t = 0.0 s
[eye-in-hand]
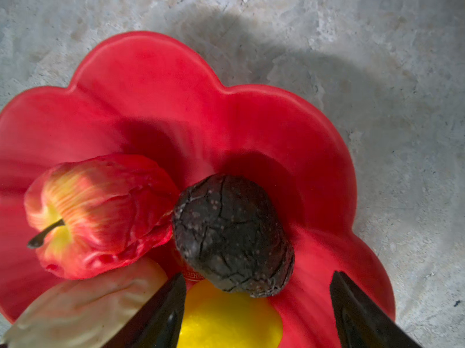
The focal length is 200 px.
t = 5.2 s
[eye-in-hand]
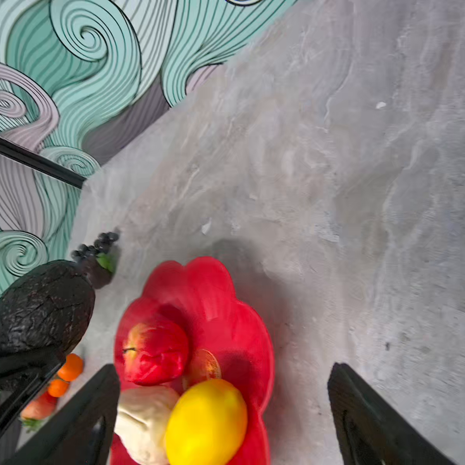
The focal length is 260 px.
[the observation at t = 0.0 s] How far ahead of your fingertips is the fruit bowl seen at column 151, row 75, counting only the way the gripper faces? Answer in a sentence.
Only counting the approach direction, the fruit bowl seen at column 151, row 75 is forward of the fingertip plane by 0.053m.

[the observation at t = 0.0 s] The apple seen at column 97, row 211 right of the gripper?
nope

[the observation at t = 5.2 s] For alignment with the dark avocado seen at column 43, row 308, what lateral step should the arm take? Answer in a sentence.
I need to move sideways to line up with the dark avocado seen at column 43, row 308, and the move is 0.108m to the left.

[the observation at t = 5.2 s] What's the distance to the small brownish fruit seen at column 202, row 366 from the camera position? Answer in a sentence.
Relative to the camera, the small brownish fruit seen at column 202, row 366 sits at a depth of 0.305m.

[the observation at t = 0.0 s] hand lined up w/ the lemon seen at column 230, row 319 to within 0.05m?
yep

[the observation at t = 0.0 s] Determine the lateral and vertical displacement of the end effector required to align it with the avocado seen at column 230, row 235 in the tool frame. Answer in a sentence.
To face the avocado seen at column 230, row 235 head-on, the hand should translate 0.012m to the left and 0.018m up.

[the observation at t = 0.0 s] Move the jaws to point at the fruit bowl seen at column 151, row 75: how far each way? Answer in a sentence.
In the plane perpendicular to the gripper's axis, the tool must move to align with the fruit bowl seen at column 151, row 75 by 0.054m to the left and 0.083m up.

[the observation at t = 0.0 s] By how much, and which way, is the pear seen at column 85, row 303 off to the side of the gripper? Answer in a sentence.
The lateral shift required before the jaws line up with the pear seen at column 85, row 303 is 0.091m to the left.

